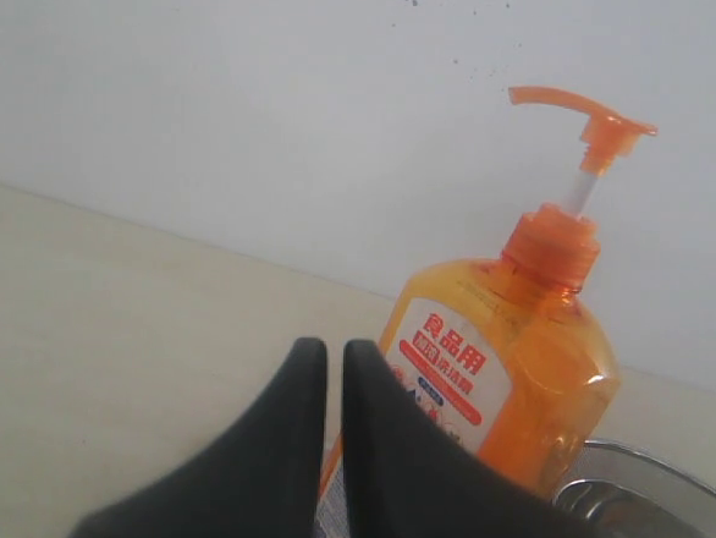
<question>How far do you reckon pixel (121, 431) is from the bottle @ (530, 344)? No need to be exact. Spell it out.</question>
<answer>eleven inches</answer>
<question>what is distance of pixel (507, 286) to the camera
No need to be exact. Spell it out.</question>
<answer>ten inches</answer>
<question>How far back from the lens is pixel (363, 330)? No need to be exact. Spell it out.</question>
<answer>twenty-five inches</answer>
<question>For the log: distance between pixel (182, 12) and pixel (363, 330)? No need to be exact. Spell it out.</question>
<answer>fifteen inches</answer>
